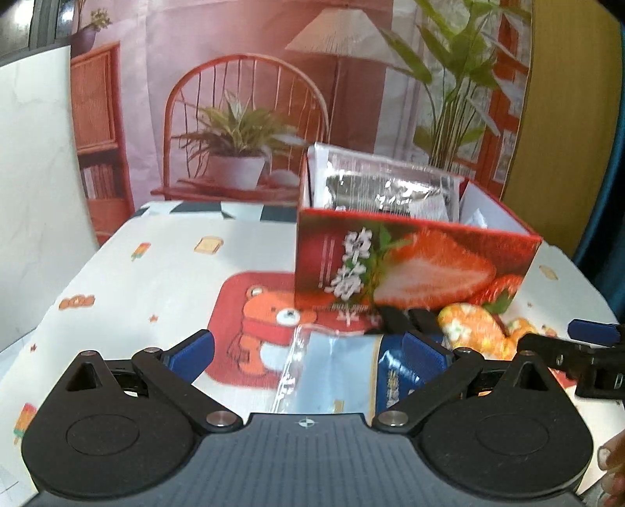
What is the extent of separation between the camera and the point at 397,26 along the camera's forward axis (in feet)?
1.45

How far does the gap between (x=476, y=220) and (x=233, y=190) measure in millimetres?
536

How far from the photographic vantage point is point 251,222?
491mm

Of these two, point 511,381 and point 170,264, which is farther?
point 170,264

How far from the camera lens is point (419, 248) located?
0.27 metres

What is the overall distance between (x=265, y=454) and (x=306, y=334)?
249 millimetres

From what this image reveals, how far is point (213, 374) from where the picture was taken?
24.2cm

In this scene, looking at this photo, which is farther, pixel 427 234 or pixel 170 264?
pixel 170 264

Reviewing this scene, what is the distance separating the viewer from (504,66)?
1.472 ft

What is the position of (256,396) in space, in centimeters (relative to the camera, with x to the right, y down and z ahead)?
(-4.6, 11.8, 23.0)

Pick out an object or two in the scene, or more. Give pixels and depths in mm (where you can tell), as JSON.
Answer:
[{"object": "potted plant", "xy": [234, 155], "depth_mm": 626}, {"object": "rattan chair", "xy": [228, 193], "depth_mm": 679}, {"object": "lamp", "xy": [340, 35], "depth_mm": 465}, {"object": "bookshelf", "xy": [97, 129], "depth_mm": 552}, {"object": "white marble-look panel", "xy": [35, 187]}, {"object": "yellow-brown board", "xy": [566, 116]}]

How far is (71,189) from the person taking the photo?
0.73m

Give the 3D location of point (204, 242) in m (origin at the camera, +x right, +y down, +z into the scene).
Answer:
(-0.162, -0.028, 0.428)

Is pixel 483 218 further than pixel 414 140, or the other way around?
pixel 414 140

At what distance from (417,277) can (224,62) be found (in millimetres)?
569

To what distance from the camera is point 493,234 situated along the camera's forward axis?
0.852ft

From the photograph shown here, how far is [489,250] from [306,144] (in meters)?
0.47

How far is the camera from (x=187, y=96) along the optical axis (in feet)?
1.76
